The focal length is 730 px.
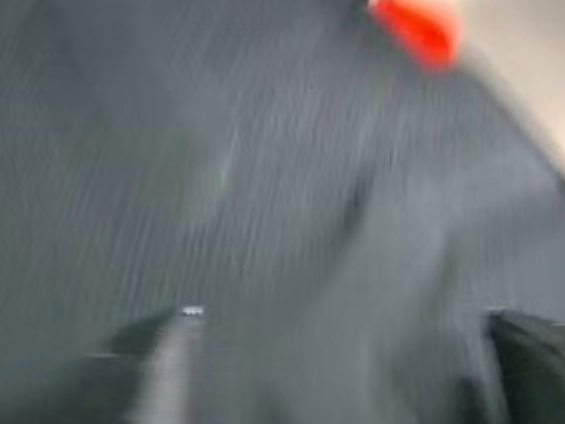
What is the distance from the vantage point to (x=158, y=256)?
0.120 metres

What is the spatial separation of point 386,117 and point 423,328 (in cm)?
5.4

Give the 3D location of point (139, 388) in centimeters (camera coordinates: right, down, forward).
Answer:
(-1.5, 1.8, 7.3)

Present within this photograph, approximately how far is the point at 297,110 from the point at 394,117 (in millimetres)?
23

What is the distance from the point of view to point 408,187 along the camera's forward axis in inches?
5.76

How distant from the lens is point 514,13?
225 millimetres

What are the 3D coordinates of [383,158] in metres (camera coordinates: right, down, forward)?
(0.020, -0.011, 0.150)

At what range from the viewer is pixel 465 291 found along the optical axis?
132 mm

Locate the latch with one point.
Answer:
(419, 26)

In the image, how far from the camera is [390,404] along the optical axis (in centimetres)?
10.8

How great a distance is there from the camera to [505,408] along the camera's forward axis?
0.102 m

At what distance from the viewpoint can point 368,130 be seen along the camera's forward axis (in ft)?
0.503

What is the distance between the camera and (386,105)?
6.38 inches
